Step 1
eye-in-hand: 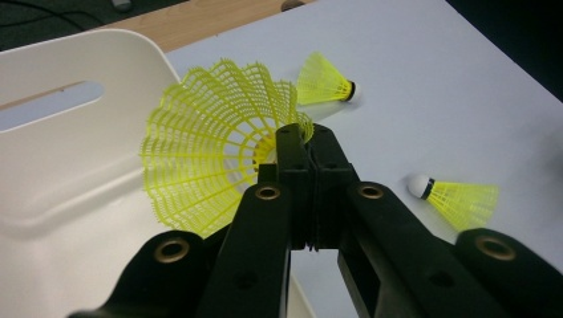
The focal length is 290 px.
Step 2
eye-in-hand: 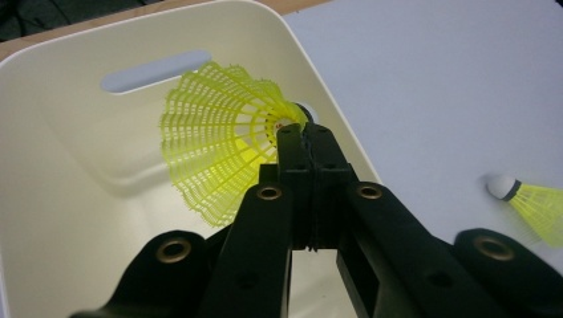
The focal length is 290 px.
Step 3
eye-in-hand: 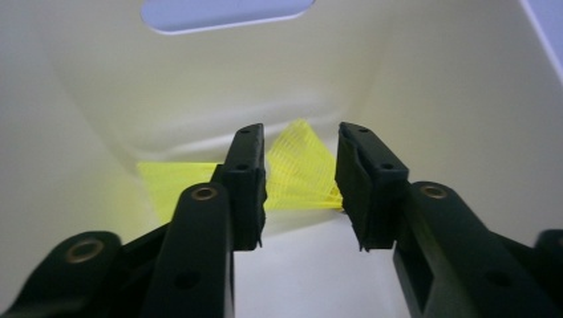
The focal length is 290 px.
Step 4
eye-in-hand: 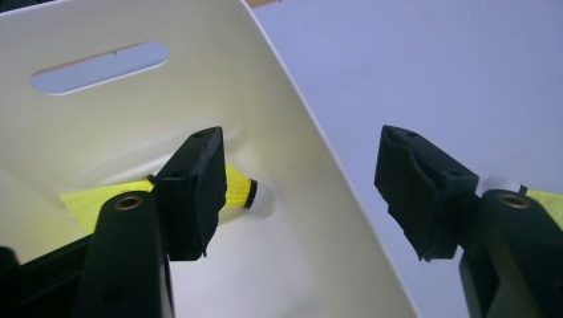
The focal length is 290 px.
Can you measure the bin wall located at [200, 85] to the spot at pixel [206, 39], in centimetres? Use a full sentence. Between the bin wall located at [200, 85] and the spot at pixel [206, 39], the distance is 4.5 cm.
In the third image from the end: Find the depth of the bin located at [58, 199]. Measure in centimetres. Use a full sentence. The bin located at [58, 199] appears at a camera distance of 19.4 cm.
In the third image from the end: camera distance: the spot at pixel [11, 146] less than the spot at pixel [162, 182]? Yes
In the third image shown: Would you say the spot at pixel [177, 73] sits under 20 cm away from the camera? Yes
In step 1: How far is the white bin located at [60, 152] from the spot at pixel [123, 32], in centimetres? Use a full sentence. The distance separating the white bin located at [60, 152] and the spot at pixel [123, 32] is roughly 13.2 cm.
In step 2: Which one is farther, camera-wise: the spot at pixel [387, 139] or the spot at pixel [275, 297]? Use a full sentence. Of the spot at pixel [387, 139] and the spot at pixel [275, 297], the one sitting further away is the spot at pixel [387, 139].
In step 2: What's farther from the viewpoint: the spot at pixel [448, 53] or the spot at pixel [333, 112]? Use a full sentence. Of the spot at pixel [448, 53] and the spot at pixel [333, 112], the one farther from the camera is the spot at pixel [448, 53].
